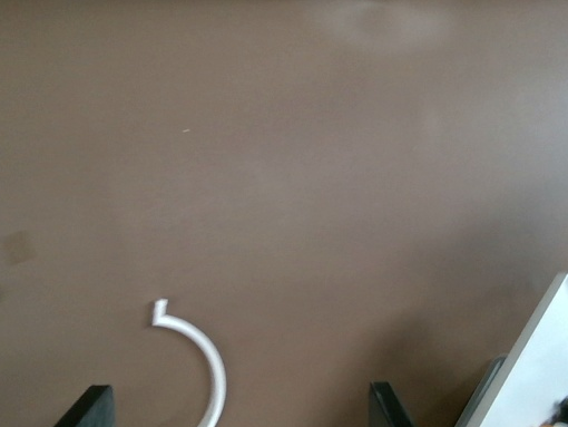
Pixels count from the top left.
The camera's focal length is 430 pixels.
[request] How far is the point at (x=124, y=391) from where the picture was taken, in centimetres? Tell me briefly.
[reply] Along the camera's viewing axis, the point at (x=124, y=391) is 44.3cm out.
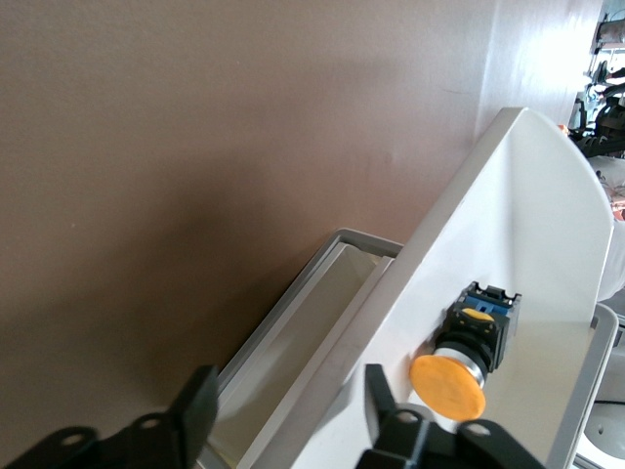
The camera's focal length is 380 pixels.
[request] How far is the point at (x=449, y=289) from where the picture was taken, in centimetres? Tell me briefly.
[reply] Along the camera's viewing axis, the point at (x=449, y=289) is 21.3cm out.
